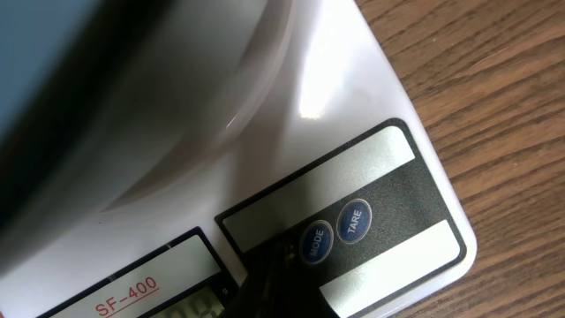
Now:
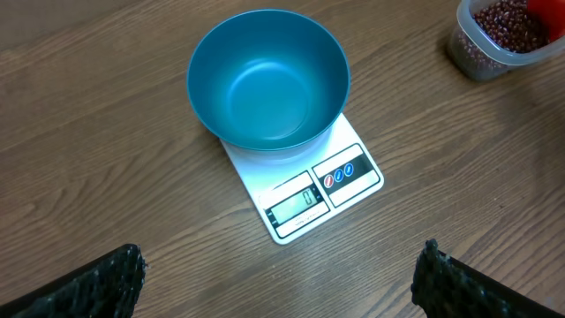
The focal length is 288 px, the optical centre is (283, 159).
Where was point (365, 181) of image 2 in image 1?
[414, 259]
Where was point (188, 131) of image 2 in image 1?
out of view
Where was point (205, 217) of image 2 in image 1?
out of view
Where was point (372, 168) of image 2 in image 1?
[440, 212]
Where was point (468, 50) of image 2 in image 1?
out of view
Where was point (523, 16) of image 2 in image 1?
out of view
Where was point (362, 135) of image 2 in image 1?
[412, 74]
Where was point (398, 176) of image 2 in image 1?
[517, 217]
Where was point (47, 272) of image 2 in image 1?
out of view
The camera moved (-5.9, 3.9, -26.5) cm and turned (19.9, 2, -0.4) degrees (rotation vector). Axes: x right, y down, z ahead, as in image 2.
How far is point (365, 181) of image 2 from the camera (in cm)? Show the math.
Match in image 1: (414, 259)
Lens distortion: small
Without the rotation = (414, 259) rotated by (-19.9, -2, 0.4) degrees = (427, 391)
Disparity in y = 391 - 181 = 210 px
Pixels from centre = 391 - 159 = 232 px
Depth = (focal length × move down - pixels from centre × move ahead) / disparity = (288 × 3.9 - 232 × (-26.5)) / 210 = (1123.2 - (-6148)) / 210 = 7271.2 / 210 = 34.6 cm
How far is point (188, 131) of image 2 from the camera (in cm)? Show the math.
Match in image 1: out of view, so can't triangulate
Depth ≈ 38.4 cm
